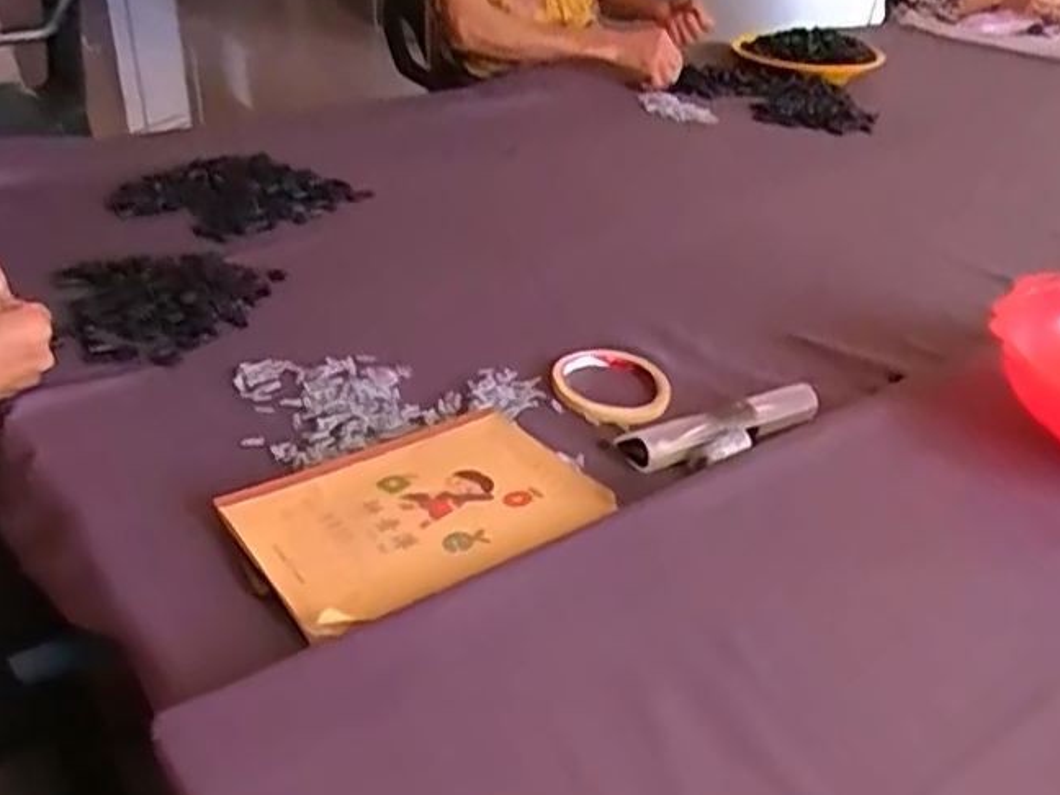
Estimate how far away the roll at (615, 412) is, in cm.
77.5
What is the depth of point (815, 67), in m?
1.606
